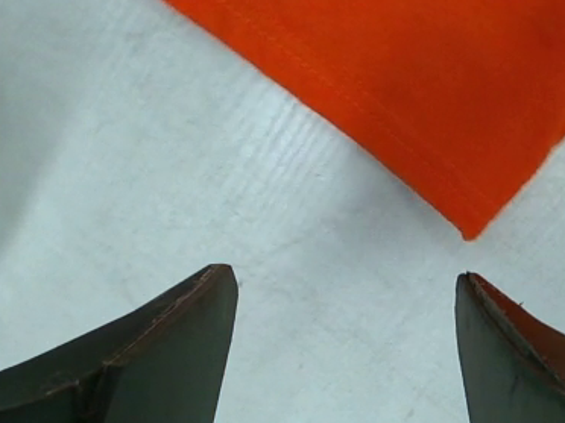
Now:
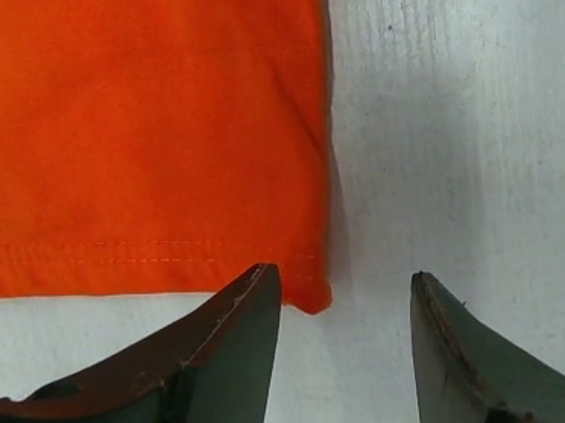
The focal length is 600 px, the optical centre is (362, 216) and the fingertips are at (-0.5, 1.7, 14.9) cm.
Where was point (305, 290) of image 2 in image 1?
[469, 220]
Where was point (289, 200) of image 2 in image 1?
[503, 161]
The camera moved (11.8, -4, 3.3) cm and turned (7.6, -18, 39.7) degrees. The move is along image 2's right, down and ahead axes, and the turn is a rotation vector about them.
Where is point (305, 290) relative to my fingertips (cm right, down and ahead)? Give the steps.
Same point in image 1: (469, 220)
Lens distortion: small
Corrected for the turn = (469, 220) rotated by (-7.6, 18, -39.7) degrees = (669, 154)
Disparity in x = 669 - 305 = 364 px
Pixels from centre = 669 - 362 = 307 px
Depth = (focal length · move right - pixels from centre · move ahead) / disparity = (600 · 11.8 - 307 · 3.3) / 364 = (7080 - 1013.1) / 364 = 6066.9 / 364 = 16.7 cm
Right of the camera = (x - centre x) · depth / focal length = (305 - 362) · 16.7 / 600 = -1.6 cm
Down from the camera = (y - centre y) · depth / focal length = (290 - 216) · 16.7 / 600 = 2.1 cm
Offset = (right, down, depth) - fingertips = (-1.6, 2.1, 16.7) - (-0.5, 1.7, 14.9) = (-1.1, 0.4, 1.8) cm
Is that point where the fingertips would close? maybe
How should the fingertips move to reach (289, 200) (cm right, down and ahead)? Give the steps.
Same point in image 1: (503, 161)
Lens distortion: small
Corrected for the turn = (503, 161) rotated by (-7.6, 18, -39.7) degrees = (654, 80)
Disparity in x = 654 - 289 = 365 px
Pixels from centre = 654 - 362 = 292 px
Depth = (focal length · move right - pixels from centre · move ahead) / disparity = (600 · 11.8 - 292 · 3.3) / 365 = (7080 - 963.6) / 365 = 6116.4 / 365 = 16.8 cm
Right of the camera = (x - centre x) · depth / focal length = (289 - 362) · 16.8 / 600 = -2.0 cm
Down from the camera = (y - centre y) · depth / focal length = (200 - 216) · 16.8 / 600 = -0.4 cm
Offset = (right, down, depth) - fingertips = (-2.0, -0.4, 16.8) - (-0.5, 1.7, 14.9) = (-1.5, -2.1, 1.9) cm
Is that point where the fingertips would close? no
